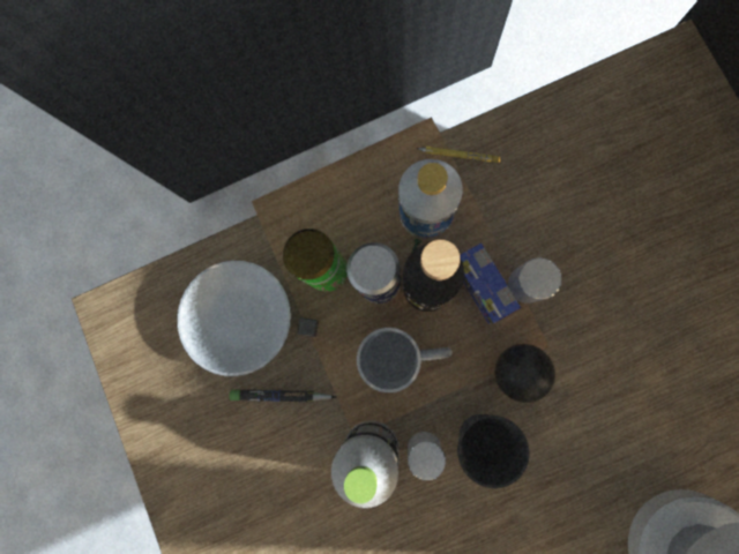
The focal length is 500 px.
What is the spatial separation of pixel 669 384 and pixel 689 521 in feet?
0.480

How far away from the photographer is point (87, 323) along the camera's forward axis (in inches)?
25.73

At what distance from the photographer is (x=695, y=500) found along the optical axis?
0.548 meters

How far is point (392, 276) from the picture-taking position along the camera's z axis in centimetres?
49.7

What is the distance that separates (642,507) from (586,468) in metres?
0.072

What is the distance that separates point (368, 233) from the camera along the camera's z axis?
64.0 centimetres

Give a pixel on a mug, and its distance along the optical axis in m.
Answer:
[393,359], 0.615 m

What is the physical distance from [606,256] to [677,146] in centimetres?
16.8

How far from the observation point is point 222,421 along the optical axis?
626 mm

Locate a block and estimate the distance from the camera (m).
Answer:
(307, 327), 0.610 m

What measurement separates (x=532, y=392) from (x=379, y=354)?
0.183 metres

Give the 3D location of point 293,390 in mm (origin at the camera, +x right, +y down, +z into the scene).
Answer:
(-93, 139, 615)

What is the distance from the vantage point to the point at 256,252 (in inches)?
25.58

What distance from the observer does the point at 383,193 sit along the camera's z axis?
645 mm

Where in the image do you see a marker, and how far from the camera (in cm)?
(277, 395), 61.0 cm

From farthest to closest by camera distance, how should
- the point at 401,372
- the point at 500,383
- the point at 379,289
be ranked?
the point at 401,372 → the point at 500,383 → the point at 379,289

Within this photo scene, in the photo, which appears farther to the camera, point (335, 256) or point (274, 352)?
point (274, 352)

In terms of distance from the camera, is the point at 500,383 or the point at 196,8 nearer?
the point at 500,383

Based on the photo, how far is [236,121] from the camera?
3.616 ft

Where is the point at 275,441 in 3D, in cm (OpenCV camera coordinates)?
(-11.6, 20.3, 61.9)

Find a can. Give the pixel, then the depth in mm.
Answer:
[314,260], 504 mm
